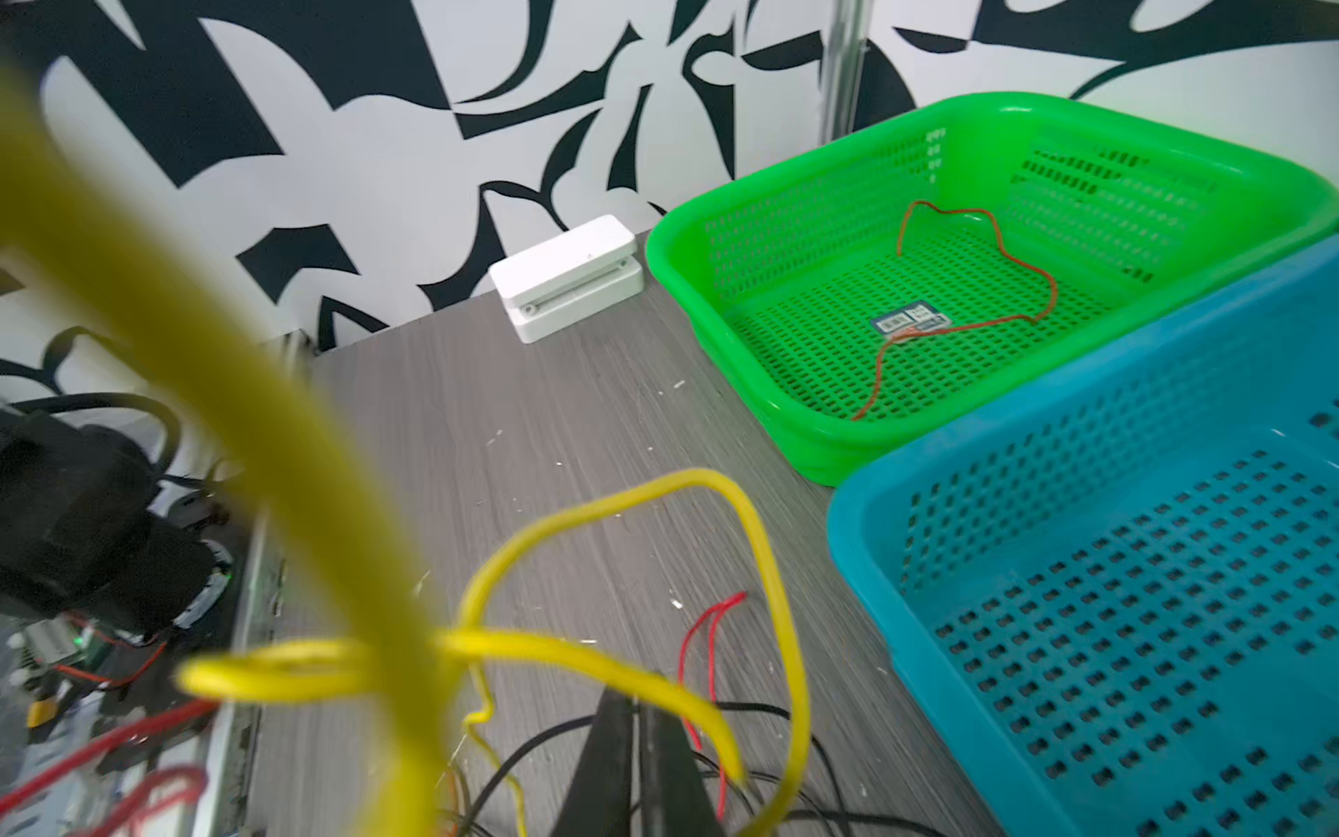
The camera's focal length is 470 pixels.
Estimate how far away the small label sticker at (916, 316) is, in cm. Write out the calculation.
Real size ~ 5.8 cm
Edges: (870, 323), (944, 313)
Size in pixels = sqrt((944 - 870)**2 + (323 - 313)**2) = 75 px
Distance from the camera = focal length * real size / size in pixels = 470 * 5.8 / 75 = 36.3 cm
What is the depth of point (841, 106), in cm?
60.4
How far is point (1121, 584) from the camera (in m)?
0.244
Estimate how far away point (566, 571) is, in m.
0.307
